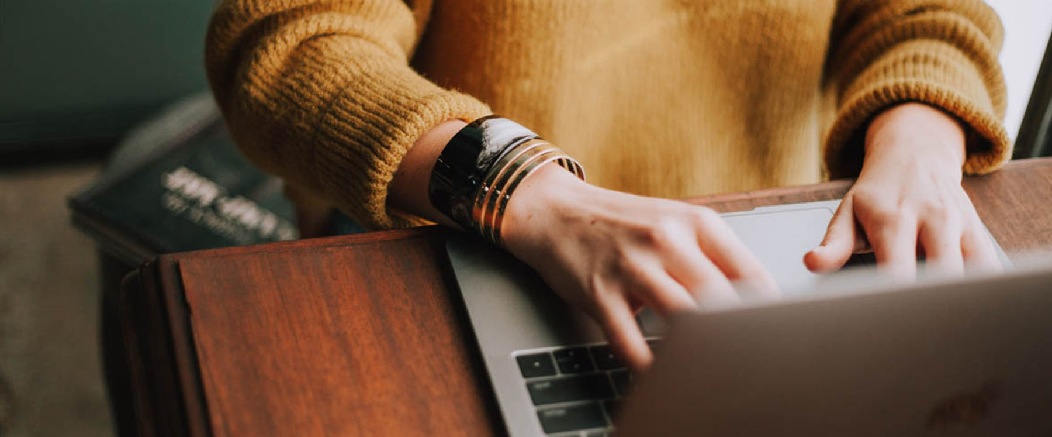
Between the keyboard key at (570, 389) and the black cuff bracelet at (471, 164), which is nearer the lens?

the keyboard key

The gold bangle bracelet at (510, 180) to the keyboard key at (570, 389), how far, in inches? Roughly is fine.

5 inches

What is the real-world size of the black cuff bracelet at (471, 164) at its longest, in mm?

62 millimetres

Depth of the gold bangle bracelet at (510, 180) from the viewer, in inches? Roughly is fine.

22 inches

